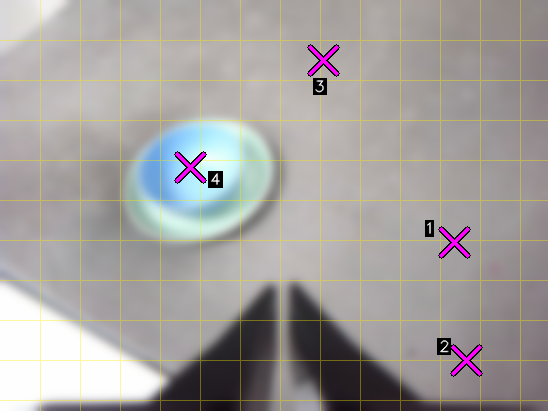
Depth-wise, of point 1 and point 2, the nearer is point 2.
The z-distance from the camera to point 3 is 64 centimeters.
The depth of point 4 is 53 centimeters.
